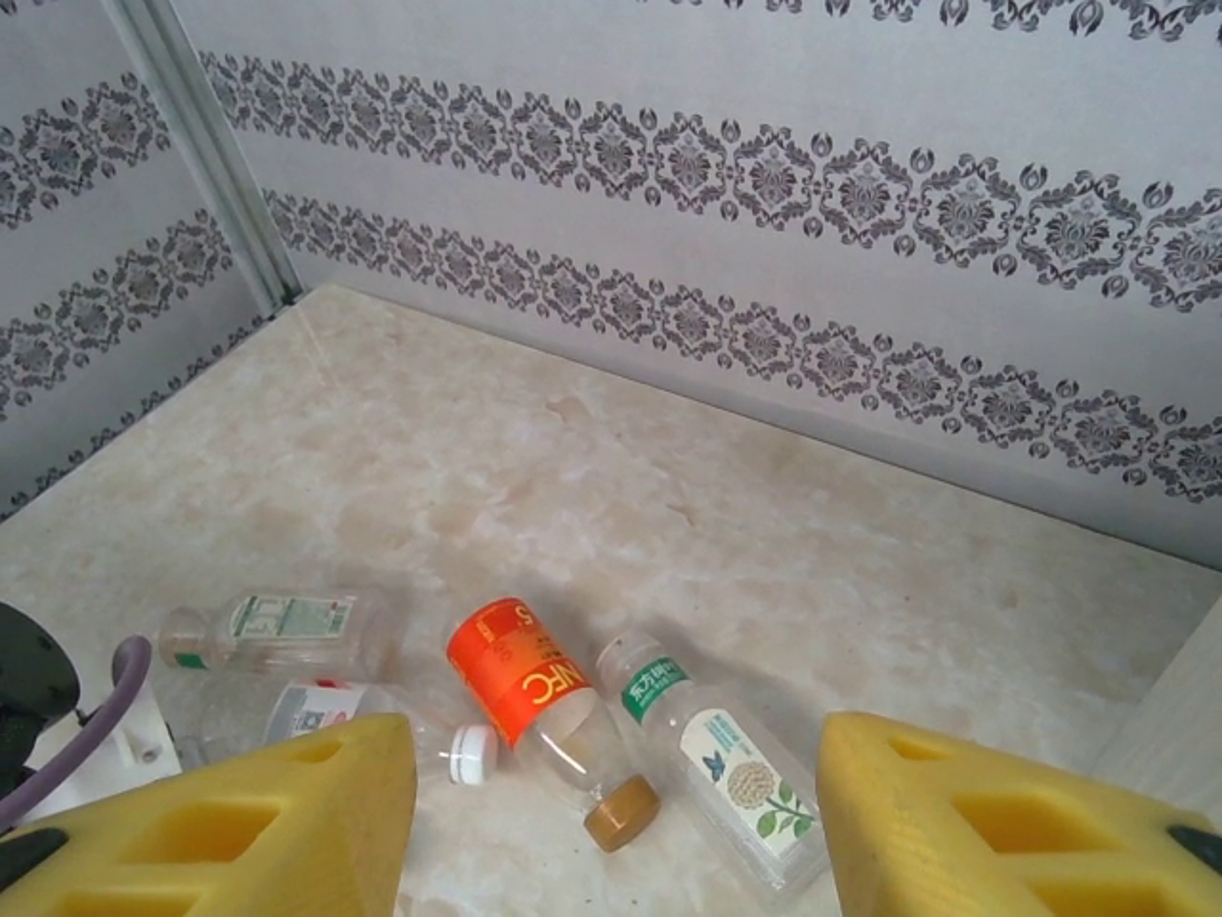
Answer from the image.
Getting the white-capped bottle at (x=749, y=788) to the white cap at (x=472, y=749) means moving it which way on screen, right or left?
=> left
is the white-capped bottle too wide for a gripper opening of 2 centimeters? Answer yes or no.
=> yes
